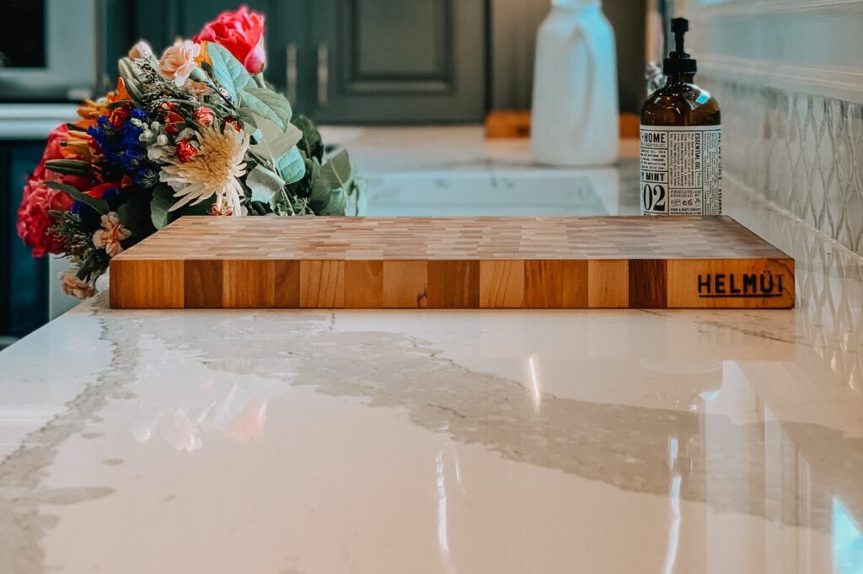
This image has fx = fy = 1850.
### Would the soap dispenser bottle at <680, 141> go between two walls 0.16 metres apart?
1. Yes
2. No
1.

### Distance between the soap dispenser bottle at <680, 141> and the flower bouquet at <179, 153> please
1. 0.2 metres
2. 0.4 metres
2.

### How long is the end grain butcher block at its longest point?
1. 1.0 metres
2. 3.9 metres
3. 2.0 metres
4. 0.5 metres
4.

### Checking: how far is the flower bouquet from my camera right now?
1. 3.1 metres
2. 1.5 metres
2.

